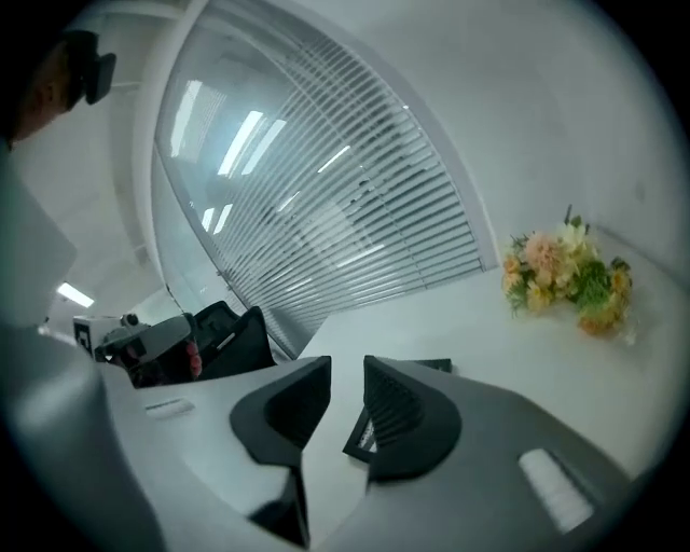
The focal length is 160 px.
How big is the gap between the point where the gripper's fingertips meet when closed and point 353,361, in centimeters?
25.0

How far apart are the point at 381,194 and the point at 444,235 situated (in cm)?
17.4

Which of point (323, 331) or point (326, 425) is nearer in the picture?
point (326, 425)

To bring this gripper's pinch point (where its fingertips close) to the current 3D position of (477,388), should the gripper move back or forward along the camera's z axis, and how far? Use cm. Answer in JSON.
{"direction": "back", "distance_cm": 5.6}

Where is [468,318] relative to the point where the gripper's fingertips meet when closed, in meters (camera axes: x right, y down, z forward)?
(0.224, 0.024, 0.136)

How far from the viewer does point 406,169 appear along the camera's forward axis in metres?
0.309

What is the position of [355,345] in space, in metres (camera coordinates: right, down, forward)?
(0.024, 0.166, 0.363)

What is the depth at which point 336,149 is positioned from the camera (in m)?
0.342

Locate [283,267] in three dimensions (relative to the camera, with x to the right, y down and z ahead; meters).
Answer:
(-0.241, -0.026, 0.608)

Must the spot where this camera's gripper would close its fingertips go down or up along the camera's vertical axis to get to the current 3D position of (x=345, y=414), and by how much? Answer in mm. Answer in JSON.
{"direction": "down", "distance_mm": 172}

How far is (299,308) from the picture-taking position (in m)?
0.693

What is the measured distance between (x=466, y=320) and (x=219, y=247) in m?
1.045

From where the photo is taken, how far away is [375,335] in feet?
1.162

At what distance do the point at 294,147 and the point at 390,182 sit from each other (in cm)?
28.4

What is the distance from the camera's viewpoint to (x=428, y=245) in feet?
1.172

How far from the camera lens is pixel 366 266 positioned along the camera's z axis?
0.460m

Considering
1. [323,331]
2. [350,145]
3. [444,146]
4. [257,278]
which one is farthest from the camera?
[257,278]

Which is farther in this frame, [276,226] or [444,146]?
[276,226]

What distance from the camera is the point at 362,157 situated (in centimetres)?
33.0

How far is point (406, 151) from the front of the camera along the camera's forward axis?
29.3 centimetres

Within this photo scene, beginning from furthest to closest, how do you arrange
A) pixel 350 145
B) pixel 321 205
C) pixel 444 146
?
1. pixel 321 205
2. pixel 350 145
3. pixel 444 146

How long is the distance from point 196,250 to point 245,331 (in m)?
0.735

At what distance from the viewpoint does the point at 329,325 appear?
0.527 m

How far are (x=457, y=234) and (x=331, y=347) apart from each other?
1.350ft

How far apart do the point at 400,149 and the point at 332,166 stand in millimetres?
168

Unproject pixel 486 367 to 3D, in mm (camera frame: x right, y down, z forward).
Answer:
(188, 123, 158)

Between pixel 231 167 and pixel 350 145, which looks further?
pixel 231 167
